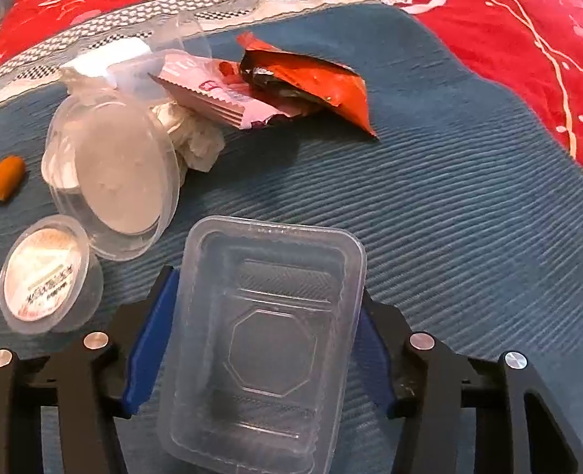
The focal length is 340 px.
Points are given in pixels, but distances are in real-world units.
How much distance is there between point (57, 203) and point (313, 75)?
0.191m

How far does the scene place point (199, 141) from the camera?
170 mm

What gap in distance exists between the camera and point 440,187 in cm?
17.4

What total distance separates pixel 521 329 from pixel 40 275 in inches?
9.51

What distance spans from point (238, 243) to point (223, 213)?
7.1cm

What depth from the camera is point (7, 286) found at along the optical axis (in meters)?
0.136

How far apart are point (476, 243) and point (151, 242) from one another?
6.73 inches

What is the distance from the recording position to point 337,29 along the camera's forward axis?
1.001ft

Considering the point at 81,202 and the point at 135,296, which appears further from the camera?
the point at 81,202

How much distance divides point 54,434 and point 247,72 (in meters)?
0.231

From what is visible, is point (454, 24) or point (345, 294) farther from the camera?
point (454, 24)

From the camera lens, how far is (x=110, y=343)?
7.2 centimetres

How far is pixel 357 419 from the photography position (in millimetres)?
122

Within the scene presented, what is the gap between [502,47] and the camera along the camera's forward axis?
0.971 ft

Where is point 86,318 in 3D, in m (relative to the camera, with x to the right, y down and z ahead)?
(-0.103, 0.045, 0.148)

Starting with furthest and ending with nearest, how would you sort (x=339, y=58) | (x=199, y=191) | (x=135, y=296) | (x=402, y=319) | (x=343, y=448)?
(x=339, y=58)
(x=199, y=191)
(x=135, y=296)
(x=343, y=448)
(x=402, y=319)

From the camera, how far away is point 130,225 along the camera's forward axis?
0.177m

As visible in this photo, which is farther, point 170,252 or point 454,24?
point 454,24

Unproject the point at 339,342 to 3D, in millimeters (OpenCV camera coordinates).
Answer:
(14, 31, 97)

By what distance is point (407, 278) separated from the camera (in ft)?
0.488

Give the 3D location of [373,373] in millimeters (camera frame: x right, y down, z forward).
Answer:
(22, 37, 84)

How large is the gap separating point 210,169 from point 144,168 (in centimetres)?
4.2

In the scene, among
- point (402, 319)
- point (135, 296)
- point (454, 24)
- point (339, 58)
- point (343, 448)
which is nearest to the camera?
point (402, 319)
